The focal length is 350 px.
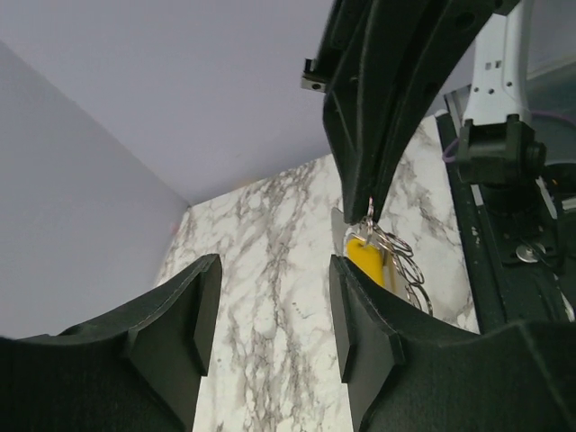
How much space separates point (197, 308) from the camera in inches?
4.34

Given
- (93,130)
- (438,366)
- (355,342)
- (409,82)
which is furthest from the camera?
(93,130)

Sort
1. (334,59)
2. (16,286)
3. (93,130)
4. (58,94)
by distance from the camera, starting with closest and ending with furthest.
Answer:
(334,59)
(16,286)
(58,94)
(93,130)

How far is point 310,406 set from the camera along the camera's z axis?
0.475 meters

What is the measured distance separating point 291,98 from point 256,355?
1.694 ft

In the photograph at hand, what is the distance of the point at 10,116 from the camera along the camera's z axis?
27.31 inches

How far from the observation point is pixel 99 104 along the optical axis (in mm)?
822

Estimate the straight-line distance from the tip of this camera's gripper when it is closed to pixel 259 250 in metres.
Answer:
0.592

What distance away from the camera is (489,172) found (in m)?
0.407

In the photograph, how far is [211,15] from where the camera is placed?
645 mm

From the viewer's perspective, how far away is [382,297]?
0.097m

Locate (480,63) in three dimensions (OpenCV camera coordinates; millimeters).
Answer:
(222, -184, 410)

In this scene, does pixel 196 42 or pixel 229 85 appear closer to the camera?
pixel 196 42

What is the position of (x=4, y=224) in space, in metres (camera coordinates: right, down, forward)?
(-0.528, 0.008, 0.643)

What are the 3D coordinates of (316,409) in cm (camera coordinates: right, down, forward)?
(3.4, 25.3, 46.8)

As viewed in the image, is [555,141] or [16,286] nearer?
[555,141]

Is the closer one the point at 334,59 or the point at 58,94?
the point at 334,59

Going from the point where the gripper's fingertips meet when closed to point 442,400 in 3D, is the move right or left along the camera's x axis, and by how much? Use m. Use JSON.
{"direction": "right", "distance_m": 0.028}

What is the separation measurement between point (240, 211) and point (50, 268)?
412 mm

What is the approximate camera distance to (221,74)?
2.398 ft

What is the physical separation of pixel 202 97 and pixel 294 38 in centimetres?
24.5

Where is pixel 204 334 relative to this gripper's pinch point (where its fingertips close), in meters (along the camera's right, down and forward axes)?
(-0.023, 0.020, -0.030)

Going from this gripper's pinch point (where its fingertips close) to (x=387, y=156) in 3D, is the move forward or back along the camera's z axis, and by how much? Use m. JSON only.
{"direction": "forward", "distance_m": 0.039}

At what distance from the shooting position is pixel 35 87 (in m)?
0.749

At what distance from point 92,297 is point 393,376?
82.9cm

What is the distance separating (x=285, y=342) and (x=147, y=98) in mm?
614
